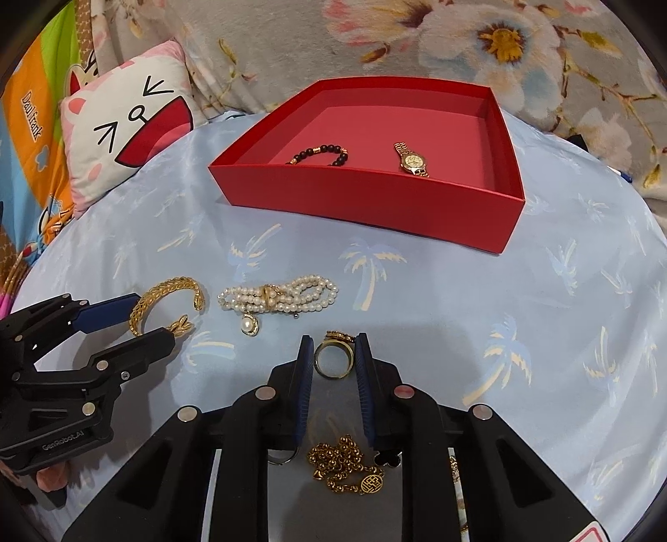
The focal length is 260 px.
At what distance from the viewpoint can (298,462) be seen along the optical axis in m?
0.10

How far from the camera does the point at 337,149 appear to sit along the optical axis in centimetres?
24.1

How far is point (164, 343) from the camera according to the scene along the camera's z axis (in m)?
0.12

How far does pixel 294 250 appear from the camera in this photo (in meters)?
0.18

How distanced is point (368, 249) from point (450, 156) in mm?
141

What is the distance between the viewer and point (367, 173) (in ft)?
0.47

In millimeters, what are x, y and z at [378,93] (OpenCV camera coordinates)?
(60, -257, 284)

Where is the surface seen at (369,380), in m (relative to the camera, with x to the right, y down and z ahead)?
(0.012, 0.036, 0.087)

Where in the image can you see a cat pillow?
(129, 125)

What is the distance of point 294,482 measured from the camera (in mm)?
89

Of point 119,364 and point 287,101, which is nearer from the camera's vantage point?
point 119,364

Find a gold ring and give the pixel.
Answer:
(334,375)

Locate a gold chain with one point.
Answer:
(346, 463)

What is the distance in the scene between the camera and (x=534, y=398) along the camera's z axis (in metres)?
0.09

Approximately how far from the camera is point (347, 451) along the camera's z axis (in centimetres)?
9.5

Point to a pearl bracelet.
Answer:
[284, 298]

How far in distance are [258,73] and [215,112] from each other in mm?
185

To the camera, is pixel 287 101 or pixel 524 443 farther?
pixel 287 101

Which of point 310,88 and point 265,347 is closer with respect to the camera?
point 265,347

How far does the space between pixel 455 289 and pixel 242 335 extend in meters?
0.13

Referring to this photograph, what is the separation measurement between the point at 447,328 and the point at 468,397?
4.0cm
